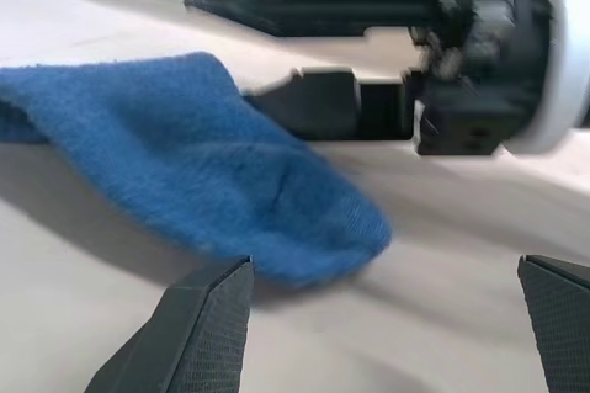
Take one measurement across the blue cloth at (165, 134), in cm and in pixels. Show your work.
True span ≈ 12.2 cm
Endpoints: (30, 68), (386, 244)
Apparent span = √((386 - 30)² + (244 - 68)²) = 397 px
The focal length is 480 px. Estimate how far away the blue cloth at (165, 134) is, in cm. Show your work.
Depth = focal length · true span / apparent span = 480 · 12.2 / 397 = 14.8 cm
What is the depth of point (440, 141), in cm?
15.9
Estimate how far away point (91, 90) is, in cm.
14.5
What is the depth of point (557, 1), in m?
0.138
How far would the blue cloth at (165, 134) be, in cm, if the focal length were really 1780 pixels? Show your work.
Depth = focal length · true span / apparent span = 1780 · 12.2 / 397 = 54.7 cm
